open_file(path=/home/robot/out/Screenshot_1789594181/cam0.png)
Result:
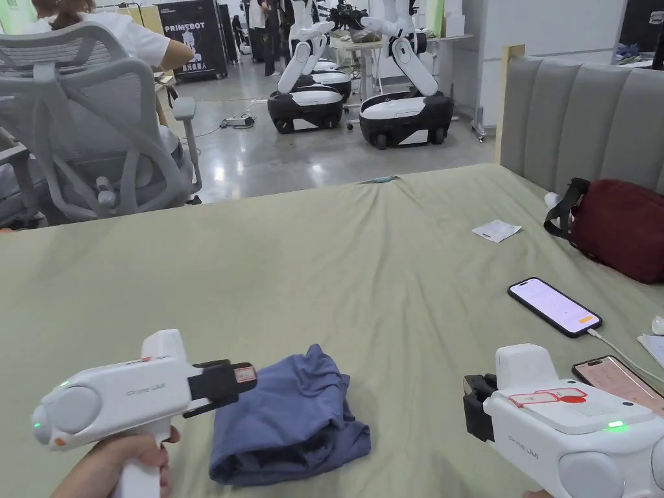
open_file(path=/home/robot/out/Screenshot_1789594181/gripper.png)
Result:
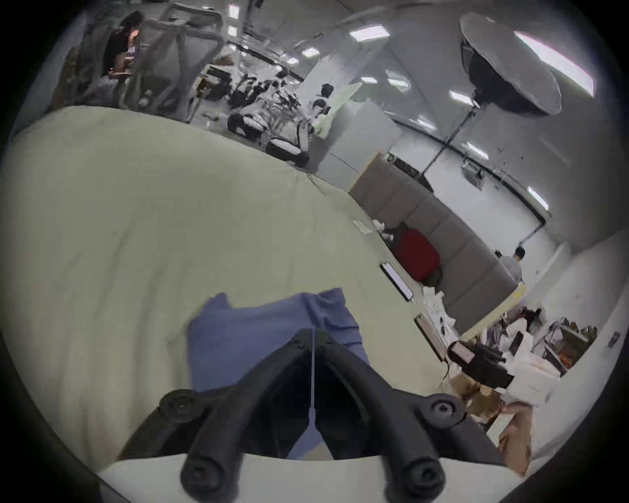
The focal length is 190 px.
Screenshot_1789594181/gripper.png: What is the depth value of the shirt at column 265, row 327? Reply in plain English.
The depth of the shirt at column 265, row 327 is 8.4 inches.
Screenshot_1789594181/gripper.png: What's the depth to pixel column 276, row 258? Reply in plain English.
From the lens, pixel column 276, row 258 is about 13.2 inches away.
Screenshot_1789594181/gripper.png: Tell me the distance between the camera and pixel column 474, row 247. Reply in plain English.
From the lens, pixel column 474, row 247 is about 25.1 inches away.
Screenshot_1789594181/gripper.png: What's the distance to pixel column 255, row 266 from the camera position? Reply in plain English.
From the look of it, pixel column 255, row 266 is 11.4 inches from the camera.
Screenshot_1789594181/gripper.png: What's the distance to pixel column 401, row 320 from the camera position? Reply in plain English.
The z-distance from the camera to pixel column 401, row 320 is 17.3 inches.
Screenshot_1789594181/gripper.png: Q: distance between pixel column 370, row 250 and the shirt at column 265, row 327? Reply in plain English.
The distance of pixel column 370, row 250 from the shirt at column 265, row 327 is about 21.3 inches.
